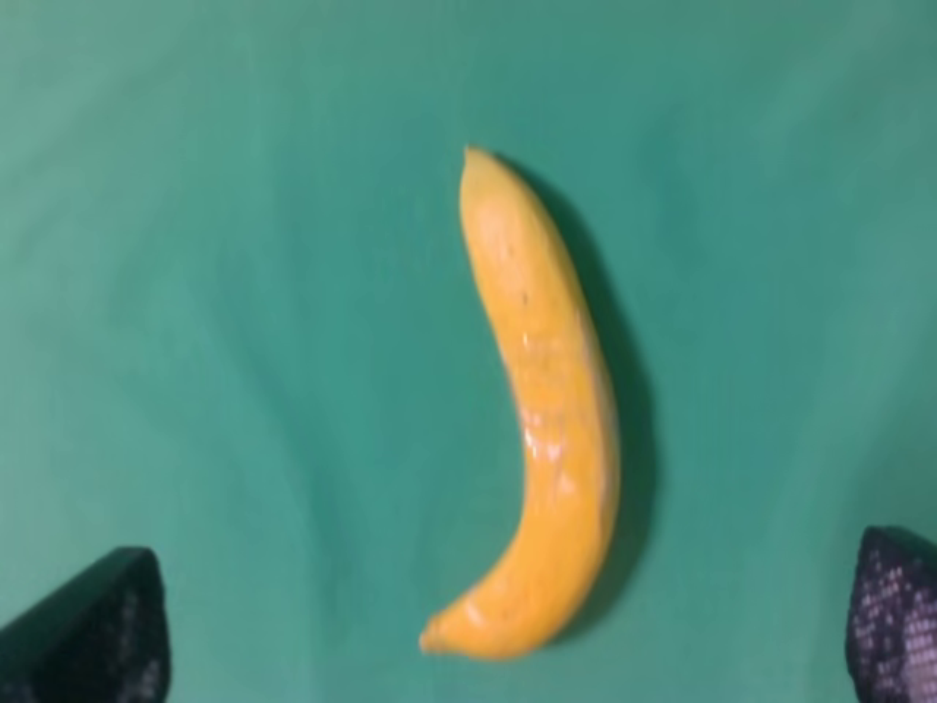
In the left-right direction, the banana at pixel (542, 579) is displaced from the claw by 2.2 centimeters to the right.
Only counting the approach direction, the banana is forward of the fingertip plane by 15.3 centimeters.
